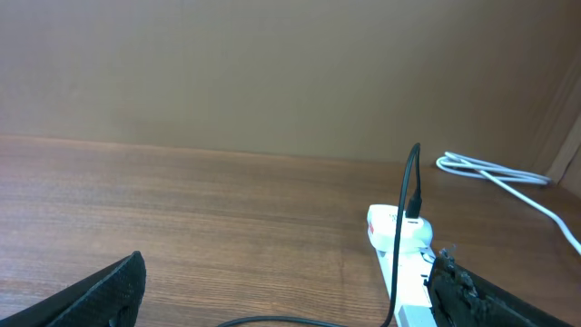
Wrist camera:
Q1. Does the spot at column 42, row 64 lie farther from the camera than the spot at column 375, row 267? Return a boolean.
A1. true

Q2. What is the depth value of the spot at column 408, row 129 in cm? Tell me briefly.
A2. Close to 61.9 centimeters.

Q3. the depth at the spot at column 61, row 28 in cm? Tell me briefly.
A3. I'd estimate 55.2 centimeters.

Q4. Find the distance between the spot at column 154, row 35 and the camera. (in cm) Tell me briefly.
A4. Around 55.2 centimeters.

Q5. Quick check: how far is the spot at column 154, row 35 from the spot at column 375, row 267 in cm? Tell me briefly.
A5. ~54.8 centimeters

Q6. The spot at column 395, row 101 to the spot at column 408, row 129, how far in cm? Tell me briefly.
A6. Just about 7.0 centimeters.

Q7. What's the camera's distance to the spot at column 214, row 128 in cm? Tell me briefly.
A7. The depth is 63.0 centimeters.

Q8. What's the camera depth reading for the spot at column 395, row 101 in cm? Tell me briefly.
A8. Around 59.4 centimeters.

